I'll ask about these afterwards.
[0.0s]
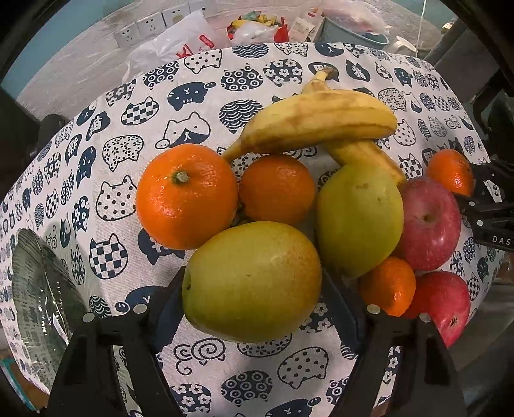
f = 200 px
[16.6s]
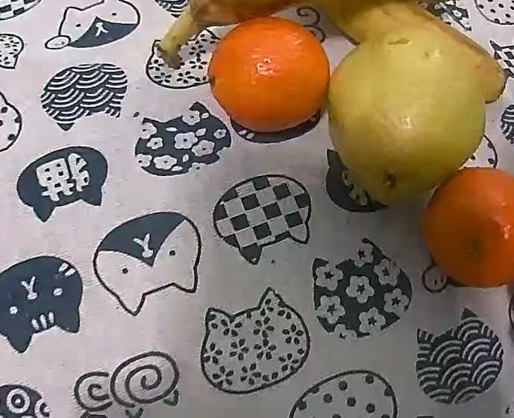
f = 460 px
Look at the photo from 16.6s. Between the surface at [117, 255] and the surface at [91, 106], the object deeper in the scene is the surface at [91, 106].
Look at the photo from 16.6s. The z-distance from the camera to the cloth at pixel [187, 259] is 0.179 m.
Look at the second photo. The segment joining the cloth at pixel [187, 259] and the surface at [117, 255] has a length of 0.028 m.
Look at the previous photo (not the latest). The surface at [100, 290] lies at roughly 0.112 m from the camera.
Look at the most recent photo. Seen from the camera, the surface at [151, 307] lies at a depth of 0.169 m.
